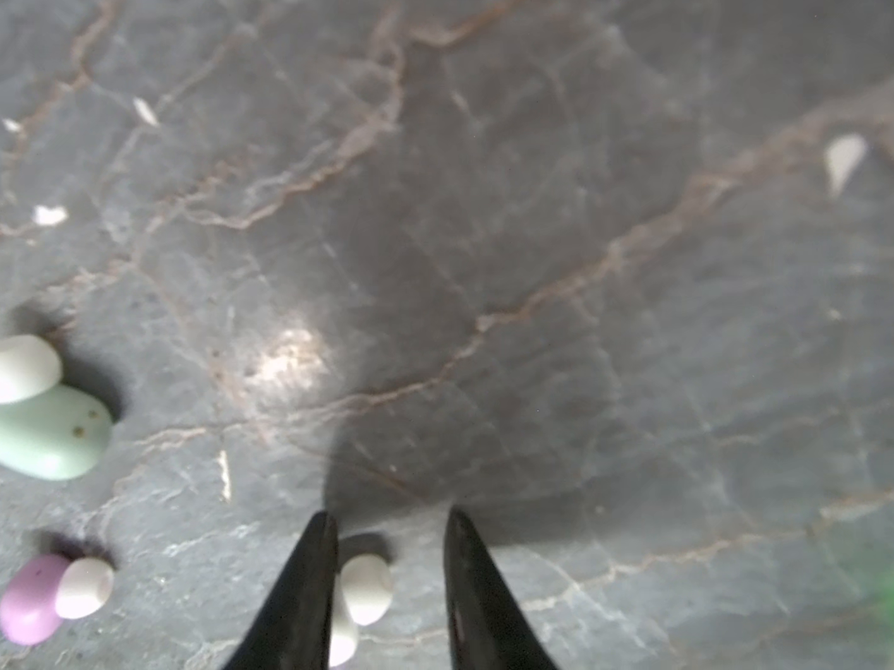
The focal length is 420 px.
Input: Is the target, the mint-green earbud at 45,434, left or right of where the fingers are?
Output: left
Input: Self-check: in my camera frame, up or down to aim at the pink earbud at 29,601?
Output: down
Input: wrist cam: the mint-green earbud at 45,434 above or below the jaws' center line, how far
Output: up: 1.2 in
Input: which way to nudge the arm for the pink earbud at 29,601, left or right
Output: left
